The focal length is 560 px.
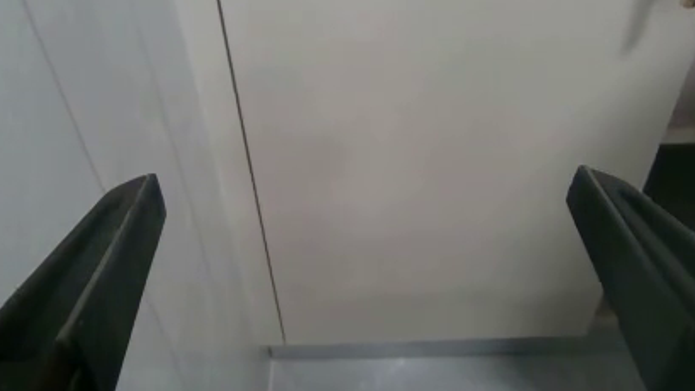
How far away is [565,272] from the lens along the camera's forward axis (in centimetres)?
64.4

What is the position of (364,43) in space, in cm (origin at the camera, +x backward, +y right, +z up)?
(-45.0, 1.3, 12.2)

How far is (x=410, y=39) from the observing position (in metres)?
0.450

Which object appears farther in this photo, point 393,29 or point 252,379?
point 252,379

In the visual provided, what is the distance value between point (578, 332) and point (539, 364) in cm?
10.5

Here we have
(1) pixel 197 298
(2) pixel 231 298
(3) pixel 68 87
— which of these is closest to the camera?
(3) pixel 68 87

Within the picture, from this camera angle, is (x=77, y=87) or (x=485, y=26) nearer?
(x=77, y=87)

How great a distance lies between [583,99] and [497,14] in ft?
0.397

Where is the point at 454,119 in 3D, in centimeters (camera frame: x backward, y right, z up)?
(-50.2, 9.5, 6.8)

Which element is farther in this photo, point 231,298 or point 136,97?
point 231,298

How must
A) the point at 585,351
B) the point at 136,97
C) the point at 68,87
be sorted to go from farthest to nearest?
the point at 585,351
the point at 136,97
the point at 68,87

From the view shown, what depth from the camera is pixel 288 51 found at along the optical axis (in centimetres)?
45.0

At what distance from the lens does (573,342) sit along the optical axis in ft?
2.634

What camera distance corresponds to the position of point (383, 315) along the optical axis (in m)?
0.681

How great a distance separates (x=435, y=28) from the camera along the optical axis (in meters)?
0.445

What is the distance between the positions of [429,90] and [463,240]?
0.624 ft

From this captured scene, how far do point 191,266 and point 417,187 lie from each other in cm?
23.8

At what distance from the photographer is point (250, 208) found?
1.814 feet

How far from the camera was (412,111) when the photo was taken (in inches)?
19.46

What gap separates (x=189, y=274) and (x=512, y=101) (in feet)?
1.018

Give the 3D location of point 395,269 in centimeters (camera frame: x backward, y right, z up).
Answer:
(-62.6, 5.3, -8.3)

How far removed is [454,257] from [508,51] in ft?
0.794

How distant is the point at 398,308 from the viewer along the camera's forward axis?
2.204ft
